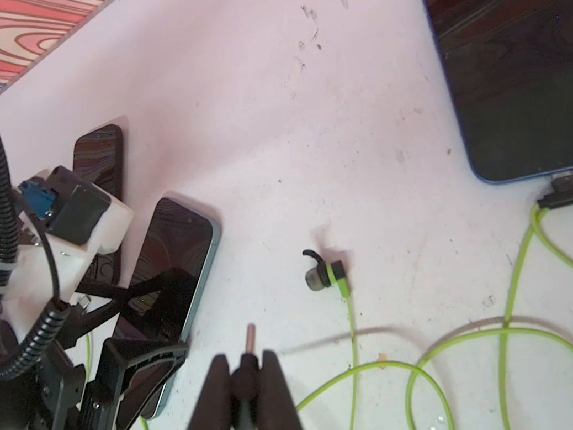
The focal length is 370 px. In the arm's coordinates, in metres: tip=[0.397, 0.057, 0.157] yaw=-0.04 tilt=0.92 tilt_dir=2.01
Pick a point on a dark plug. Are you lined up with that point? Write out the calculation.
Dark plug: at (244, 384)
Going straight down, the gripper lands at: (250, 373)
Gap right in the image: about 0.007 m
Gap up in the image: about 0.000 m
Image right, in the arm's axes = (cos(yaw), sin(yaw)) = (cos(-0.04), sin(-0.04)) = (0.999, -0.040)
Image up, in the arm's axes = (-sin(yaw), cos(yaw)) = (0.040, 0.999)
Move = gap right * image right + gap up * image up = 0.007 * (0.999, -0.040) + 0.000 * (0.040, 0.999) = (0.007, 0.000) m
Goal = tip + move = (0.397, 0.057) + (0.007, 0.000) = (0.404, 0.057) m
Length of the move = sqrt(0.007^2 + 0.000^2) = 0.007 m
Lined up (within 0.02 m)? 0.007 < 0.02, so yes
